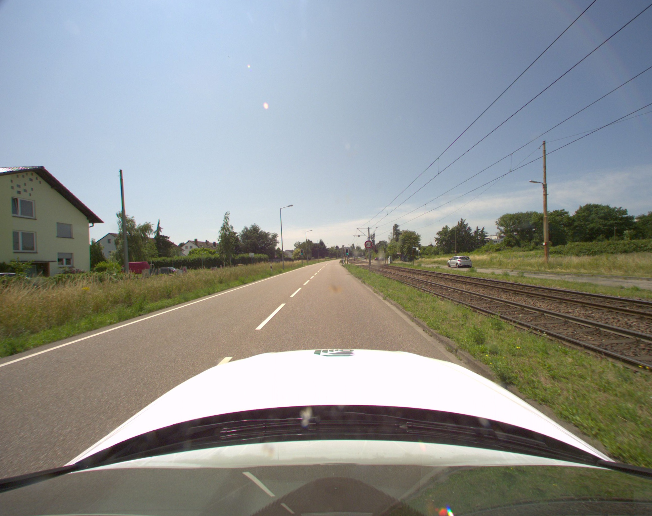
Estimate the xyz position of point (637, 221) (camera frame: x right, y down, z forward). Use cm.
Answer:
(10004, -1118, 7944)

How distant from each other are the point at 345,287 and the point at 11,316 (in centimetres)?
1028

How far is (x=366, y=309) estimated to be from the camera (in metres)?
6.86

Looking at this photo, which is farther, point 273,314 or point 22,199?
point 22,199

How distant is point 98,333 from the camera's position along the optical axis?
5279 millimetres

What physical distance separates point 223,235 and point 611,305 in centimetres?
5041

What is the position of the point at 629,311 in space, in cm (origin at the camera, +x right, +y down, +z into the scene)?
(815, 147, 665)

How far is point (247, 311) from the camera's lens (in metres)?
7.00

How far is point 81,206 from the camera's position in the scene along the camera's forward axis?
78.5 ft

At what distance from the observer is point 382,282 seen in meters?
11.7

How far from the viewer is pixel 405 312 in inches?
254

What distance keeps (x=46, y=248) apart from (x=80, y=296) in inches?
880

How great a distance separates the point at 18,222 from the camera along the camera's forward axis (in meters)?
19.3

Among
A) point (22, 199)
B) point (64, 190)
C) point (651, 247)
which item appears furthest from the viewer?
point (651, 247)

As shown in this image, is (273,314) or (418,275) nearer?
(273,314)

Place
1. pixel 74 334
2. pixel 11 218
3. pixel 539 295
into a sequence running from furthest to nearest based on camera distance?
1. pixel 11 218
2. pixel 539 295
3. pixel 74 334

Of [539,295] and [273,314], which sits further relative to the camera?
[539,295]

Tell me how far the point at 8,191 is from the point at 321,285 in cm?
2489

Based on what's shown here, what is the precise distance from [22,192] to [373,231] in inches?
1697

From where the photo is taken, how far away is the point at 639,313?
6382mm

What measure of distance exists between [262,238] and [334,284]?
62621mm

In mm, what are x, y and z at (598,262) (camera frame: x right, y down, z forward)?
(19292, 389, 17565)

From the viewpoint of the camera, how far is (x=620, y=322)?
18.9 ft
